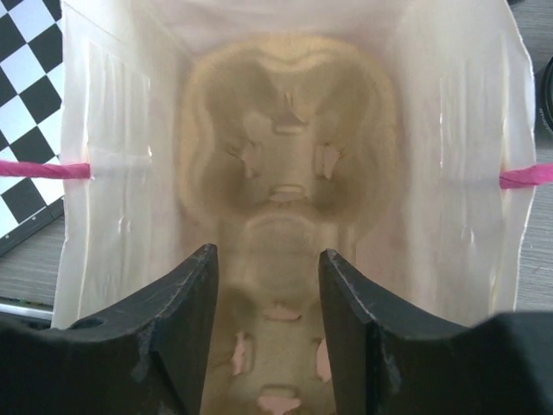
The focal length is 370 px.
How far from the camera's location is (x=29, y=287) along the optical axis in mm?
396

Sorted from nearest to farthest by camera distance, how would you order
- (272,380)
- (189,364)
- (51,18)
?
(189,364) → (272,380) → (51,18)

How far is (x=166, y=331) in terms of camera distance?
0.08 metres

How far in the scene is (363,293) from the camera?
9.6cm

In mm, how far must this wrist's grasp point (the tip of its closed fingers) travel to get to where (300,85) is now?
70

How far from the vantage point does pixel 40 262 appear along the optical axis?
39.3 centimetres

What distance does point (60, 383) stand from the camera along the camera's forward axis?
4.6 cm

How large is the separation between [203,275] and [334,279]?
42 mm

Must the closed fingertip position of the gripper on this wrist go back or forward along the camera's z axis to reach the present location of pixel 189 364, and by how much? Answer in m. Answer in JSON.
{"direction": "back", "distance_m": 0.048}

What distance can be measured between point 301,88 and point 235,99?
2.7 cm

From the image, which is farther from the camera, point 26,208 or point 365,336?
point 26,208

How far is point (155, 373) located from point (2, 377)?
0.04 metres

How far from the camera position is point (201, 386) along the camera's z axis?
0.391 ft

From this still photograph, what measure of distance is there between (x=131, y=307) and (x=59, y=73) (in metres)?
0.36

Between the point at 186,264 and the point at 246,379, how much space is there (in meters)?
0.06

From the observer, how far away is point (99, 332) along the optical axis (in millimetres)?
67

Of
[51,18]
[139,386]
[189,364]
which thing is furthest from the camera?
[51,18]

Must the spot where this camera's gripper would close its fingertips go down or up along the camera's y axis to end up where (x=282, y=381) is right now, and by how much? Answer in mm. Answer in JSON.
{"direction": "down", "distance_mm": 49}

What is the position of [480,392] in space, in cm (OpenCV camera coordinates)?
(2.3, 2.1, 4.1)

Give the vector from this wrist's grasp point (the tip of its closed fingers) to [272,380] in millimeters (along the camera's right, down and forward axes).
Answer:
(2, 48, -3)

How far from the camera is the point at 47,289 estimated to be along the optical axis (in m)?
0.39

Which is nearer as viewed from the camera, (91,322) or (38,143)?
(91,322)

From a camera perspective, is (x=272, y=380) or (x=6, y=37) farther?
(x=6, y=37)

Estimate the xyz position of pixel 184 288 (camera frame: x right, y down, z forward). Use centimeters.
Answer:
(-2.5, 2.2, 10.0)

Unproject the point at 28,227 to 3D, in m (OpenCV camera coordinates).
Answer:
(-0.250, 0.020, 0.372)

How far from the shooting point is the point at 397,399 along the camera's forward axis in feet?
0.20

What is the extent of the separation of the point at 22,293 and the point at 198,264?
0.38 m
